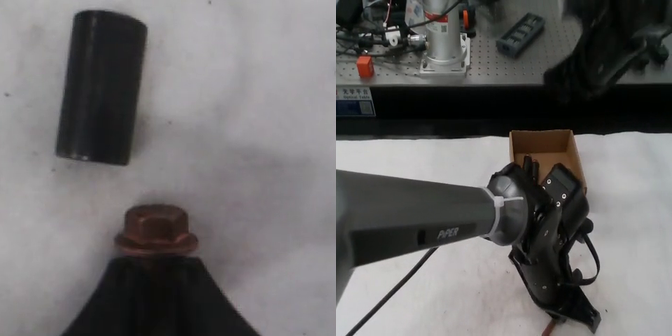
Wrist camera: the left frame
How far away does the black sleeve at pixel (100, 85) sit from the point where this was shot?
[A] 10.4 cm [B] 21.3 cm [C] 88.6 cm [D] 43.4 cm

[A] 10.4 cm

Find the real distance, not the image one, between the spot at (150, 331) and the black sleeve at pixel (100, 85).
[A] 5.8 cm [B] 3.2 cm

[A] 5.8 cm

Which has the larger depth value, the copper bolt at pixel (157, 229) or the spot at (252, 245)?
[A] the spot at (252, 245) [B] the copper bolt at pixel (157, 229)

[A] the spot at (252, 245)

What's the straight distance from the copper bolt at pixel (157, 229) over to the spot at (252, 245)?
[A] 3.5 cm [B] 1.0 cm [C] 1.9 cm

[A] 3.5 cm

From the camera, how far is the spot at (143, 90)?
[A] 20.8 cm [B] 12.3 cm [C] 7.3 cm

[B] 12.3 cm

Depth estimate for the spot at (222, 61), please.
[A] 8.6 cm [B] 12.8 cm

[B] 12.8 cm

